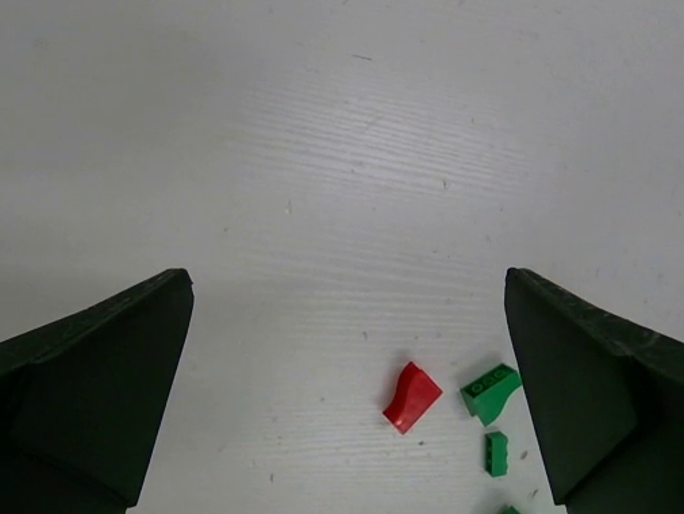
Hit the green plastic brick at [485, 396] sideways toward the farthest side edge of the frame. Which way is that, right or left?
left
Someone sees this photo directly on a screen. Which half, right or left, should they look at to find the green plastic brick at [485, 396]?
right
